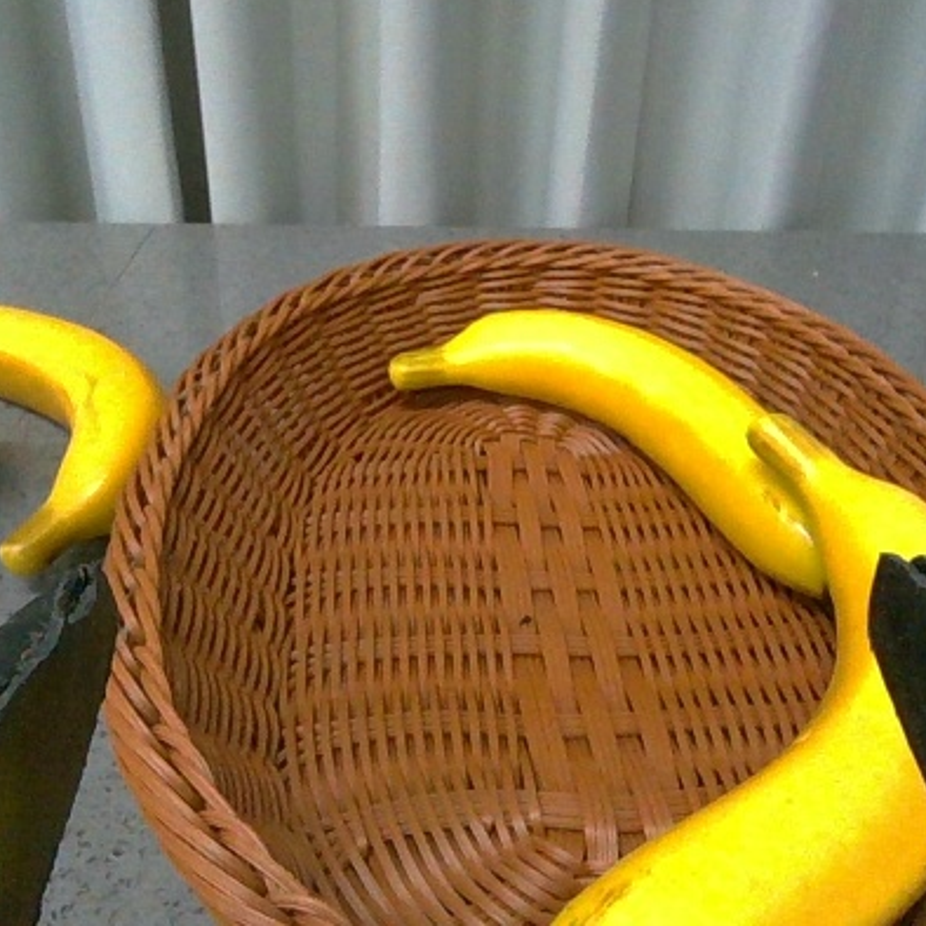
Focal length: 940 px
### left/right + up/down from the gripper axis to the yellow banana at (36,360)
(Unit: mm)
left by 156 millimetres / down by 121 millimetres

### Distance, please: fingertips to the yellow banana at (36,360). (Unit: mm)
about 329 millimetres

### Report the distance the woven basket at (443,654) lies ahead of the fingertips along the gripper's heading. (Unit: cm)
about 12.5 centimetres

